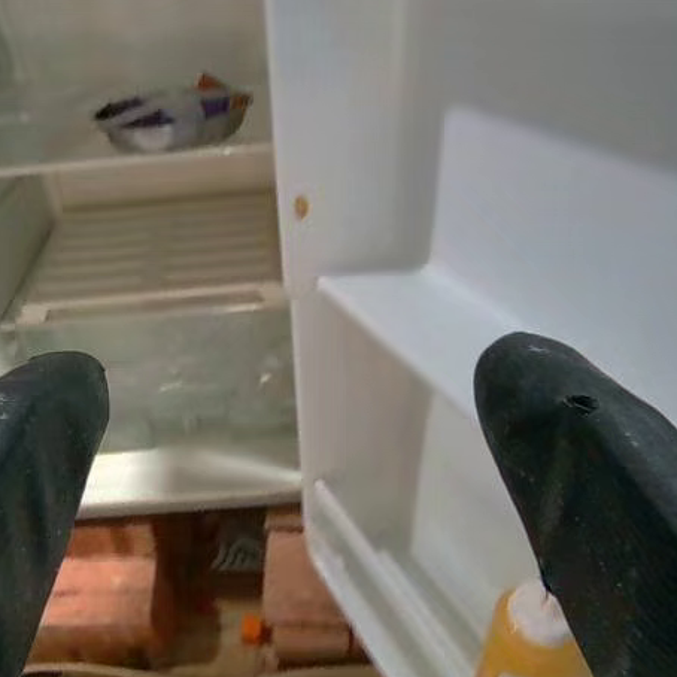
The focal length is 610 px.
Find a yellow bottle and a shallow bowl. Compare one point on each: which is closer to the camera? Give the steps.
Yellow bottle: pixel (530, 652), depth ≈ 37.0 cm
Shallow bowl: pixel (167, 115), depth ≈ 57.5 cm
Depths: 37.0 < 57.5
Closer to the camera: yellow bottle
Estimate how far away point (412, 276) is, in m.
0.41
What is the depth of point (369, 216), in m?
0.42
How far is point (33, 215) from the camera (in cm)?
84.0
